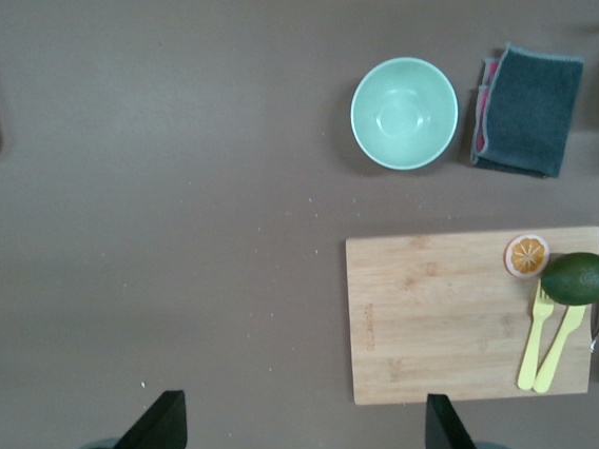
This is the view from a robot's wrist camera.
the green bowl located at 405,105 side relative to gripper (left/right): right
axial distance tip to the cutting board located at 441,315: 375 millimetres
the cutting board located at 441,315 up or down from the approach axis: down
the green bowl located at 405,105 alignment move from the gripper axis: right by 97 millimetres, up by 200 millimetres
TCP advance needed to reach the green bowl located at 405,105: 352 millimetres
